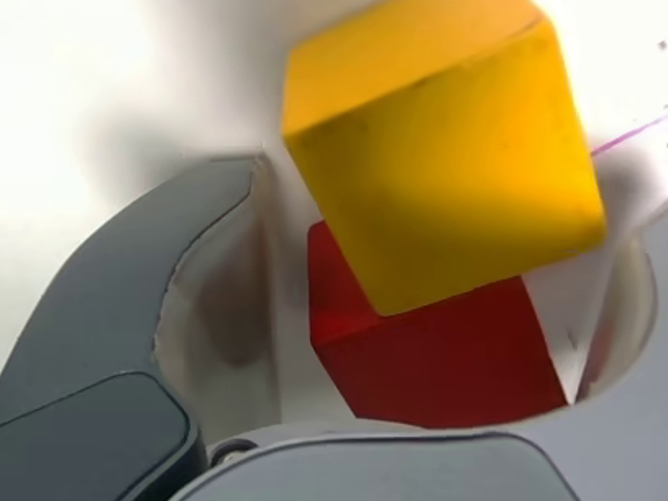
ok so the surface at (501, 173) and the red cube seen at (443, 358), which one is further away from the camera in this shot red cube seen at (443, 358)
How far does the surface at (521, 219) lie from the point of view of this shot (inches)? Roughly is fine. 4
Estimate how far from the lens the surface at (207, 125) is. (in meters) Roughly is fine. 0.14
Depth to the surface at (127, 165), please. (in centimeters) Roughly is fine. 14
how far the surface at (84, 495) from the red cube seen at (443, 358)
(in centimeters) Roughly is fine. 8
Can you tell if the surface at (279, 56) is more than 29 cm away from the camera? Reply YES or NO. NO
